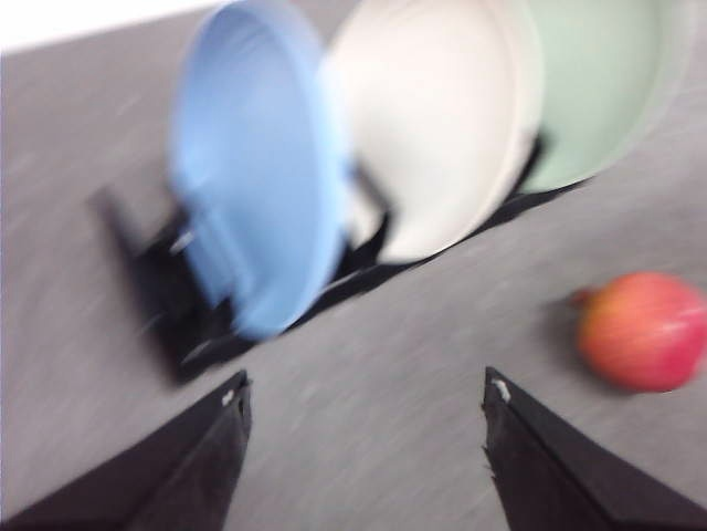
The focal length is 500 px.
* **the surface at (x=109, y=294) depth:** 38.8 centimeters
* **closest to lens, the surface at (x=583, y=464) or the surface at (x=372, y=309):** the surface at (x=583, y=464)
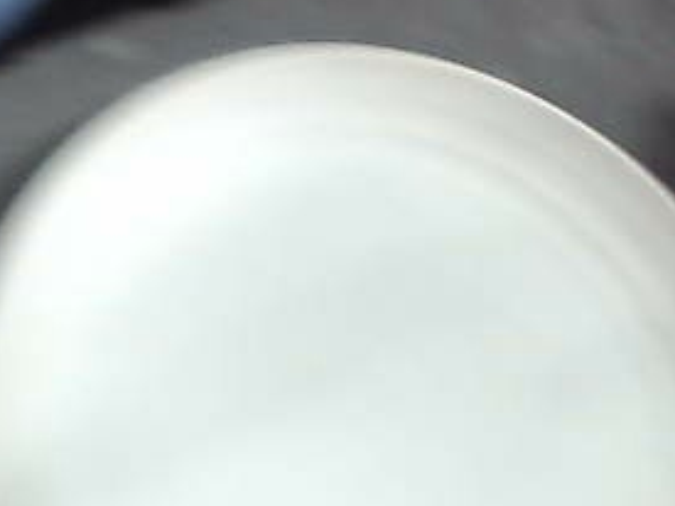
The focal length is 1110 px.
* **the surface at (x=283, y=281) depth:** 29.6 centimeters
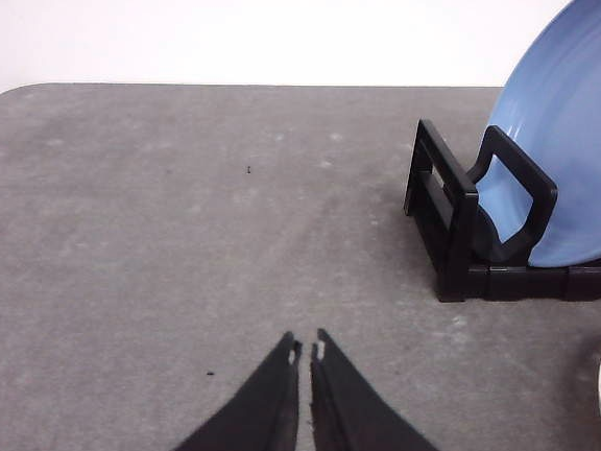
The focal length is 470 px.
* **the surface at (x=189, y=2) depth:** 64.7 centimeters
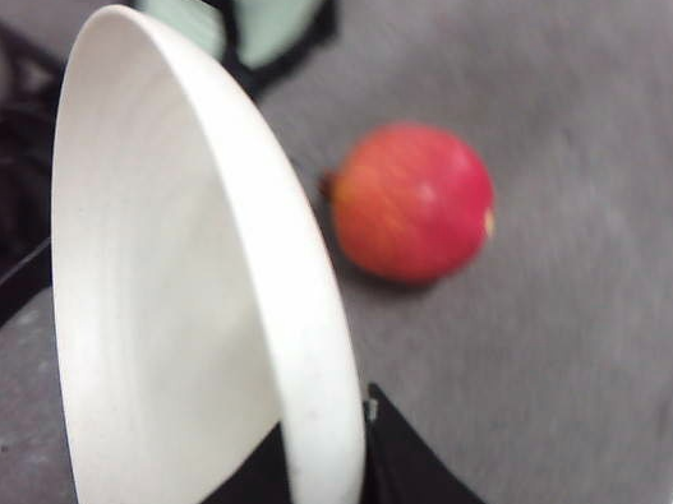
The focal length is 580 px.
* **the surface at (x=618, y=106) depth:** 37.4 centimeters
